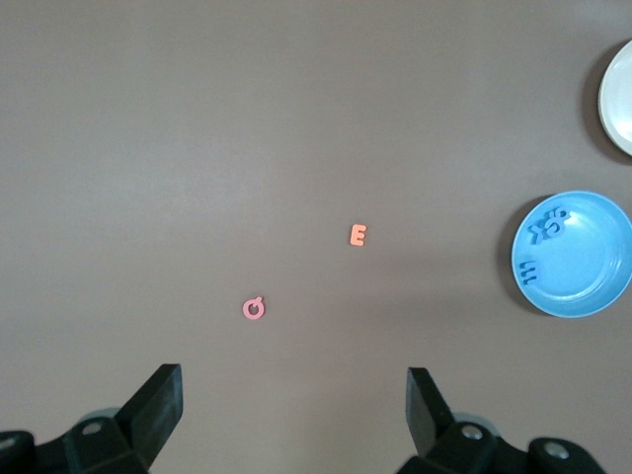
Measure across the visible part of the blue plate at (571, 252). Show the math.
True size ≈ 19.7 cm
Edges: (571, 192), (571, 317)
Size in pixels = 317 - 192 = 125 px
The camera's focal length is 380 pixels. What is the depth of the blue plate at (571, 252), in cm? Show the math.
Depth = focal length · true size / size in pixels = 380 · 19.7 / 125 = 59.9 cm
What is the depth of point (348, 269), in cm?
60.9
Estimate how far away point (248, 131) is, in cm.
59.0
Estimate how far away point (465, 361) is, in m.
0.624
